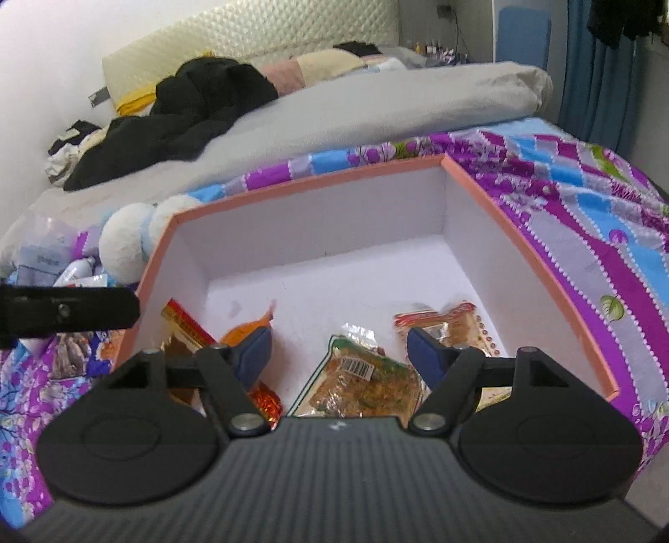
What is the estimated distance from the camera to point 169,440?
4.5 cm

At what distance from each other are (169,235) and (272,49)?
5.395ft

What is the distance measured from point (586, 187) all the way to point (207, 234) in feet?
1.99

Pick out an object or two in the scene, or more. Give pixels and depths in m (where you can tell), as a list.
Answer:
- pink-rimmed white box (310,184): 0.341 m
- orange packet (247,330)
- green-edged packet (364,376): 0.243 m
- red-trimmed brown packet (443,326): 0.274 m

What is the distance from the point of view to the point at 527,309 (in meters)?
0.22

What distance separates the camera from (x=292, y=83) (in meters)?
0.96

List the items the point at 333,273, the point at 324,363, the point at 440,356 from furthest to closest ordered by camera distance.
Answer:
the point at 333,273 > the point at 324,363 > the point at 440,356

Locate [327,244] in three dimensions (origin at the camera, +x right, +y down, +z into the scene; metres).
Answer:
(-0.015, -0.019, 0.397)

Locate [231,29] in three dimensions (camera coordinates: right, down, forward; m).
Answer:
(-0.610, -1.303, 1.331)

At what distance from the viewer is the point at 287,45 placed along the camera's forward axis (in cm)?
146.4

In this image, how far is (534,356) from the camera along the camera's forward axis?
78mm

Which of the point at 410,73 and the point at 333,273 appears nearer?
the point at 333,273

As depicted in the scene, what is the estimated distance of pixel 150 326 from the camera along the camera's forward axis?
25.1 cm

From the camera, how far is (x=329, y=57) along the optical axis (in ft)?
3.23

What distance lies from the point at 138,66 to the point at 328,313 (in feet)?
6.31

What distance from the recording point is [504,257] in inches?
9.95

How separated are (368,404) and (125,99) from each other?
6.512 ft

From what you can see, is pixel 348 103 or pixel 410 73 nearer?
pixel 348 103
